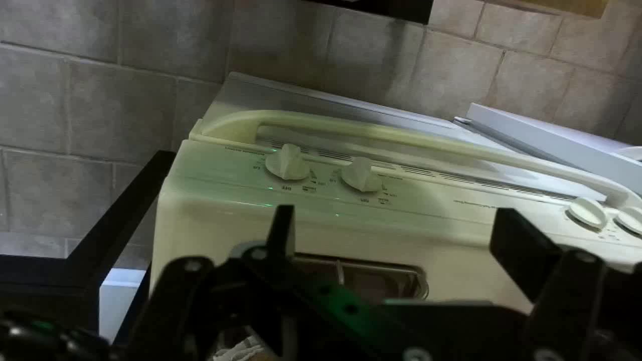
Operator: From where the camera sits, does the oven handle near 360,130 lie nearer than the spot at 39,224?
Robot: Yes
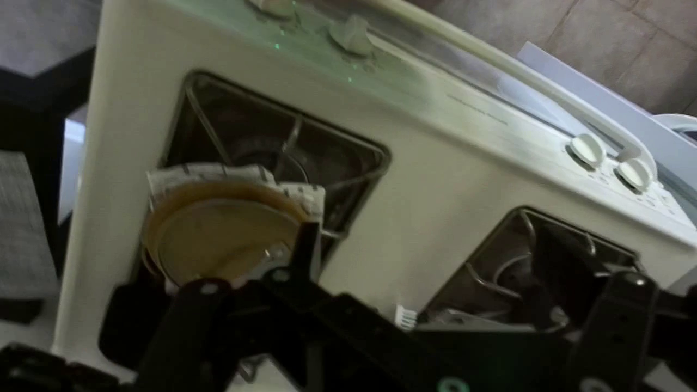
Operator: From where the camera sits, does the spot at 639,279 lie nearer than the spot at 88,313?
Robot: Yes
